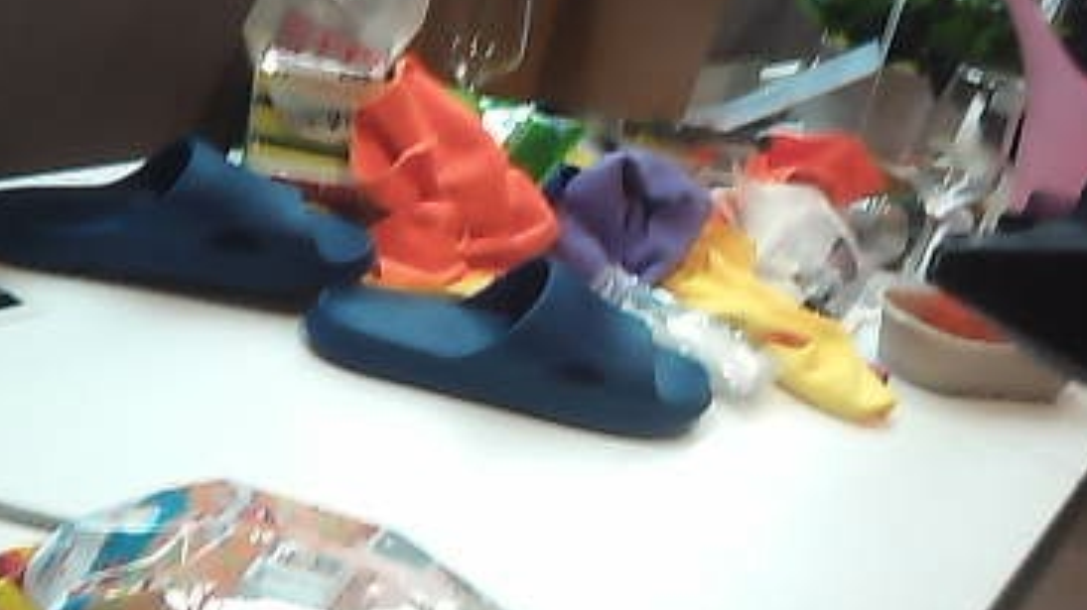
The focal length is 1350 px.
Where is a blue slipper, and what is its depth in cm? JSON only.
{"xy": [534, 346], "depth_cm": 86.8}
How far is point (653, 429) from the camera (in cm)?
88.7
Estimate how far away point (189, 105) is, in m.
1.081
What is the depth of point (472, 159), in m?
1.027
